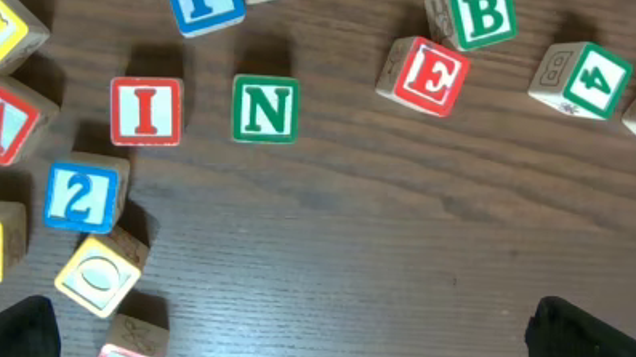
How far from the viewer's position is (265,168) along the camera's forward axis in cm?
26.9

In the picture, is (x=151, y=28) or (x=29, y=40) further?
(x=151, y=28)

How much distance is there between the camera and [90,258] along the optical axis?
0.761 feet

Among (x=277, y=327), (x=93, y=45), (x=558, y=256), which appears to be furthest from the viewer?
(x=558, y=256)

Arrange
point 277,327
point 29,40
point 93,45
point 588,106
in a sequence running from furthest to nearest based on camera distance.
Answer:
1. point 277,327
2. point 588,106
3. point 93,45
4. point 29,40

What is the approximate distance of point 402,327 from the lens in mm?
303

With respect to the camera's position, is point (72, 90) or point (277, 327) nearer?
point (72, 90)

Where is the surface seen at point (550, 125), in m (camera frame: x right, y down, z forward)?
(0.128, -0.030, 0.294)

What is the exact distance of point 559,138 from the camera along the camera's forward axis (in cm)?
29.6

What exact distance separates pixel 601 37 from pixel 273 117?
0.191 meters

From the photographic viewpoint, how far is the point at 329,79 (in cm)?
26.5

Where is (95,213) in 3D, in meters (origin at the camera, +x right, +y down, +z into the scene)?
(-0.100, 0.016, 0.228)

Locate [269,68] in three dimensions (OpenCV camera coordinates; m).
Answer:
(-0.024, -0.056, 0.259)

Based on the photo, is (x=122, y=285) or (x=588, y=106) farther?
(x=588, y=106)

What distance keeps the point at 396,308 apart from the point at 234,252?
9.7 centimetres

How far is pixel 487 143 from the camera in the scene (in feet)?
0.948

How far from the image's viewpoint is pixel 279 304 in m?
0.286

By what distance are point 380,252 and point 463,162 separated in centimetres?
6.7

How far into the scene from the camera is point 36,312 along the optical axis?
0.089 metres

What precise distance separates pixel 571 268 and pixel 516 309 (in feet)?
0.132

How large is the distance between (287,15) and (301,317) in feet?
0.530

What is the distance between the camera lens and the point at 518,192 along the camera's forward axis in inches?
11.74

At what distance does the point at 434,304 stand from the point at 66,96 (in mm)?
226
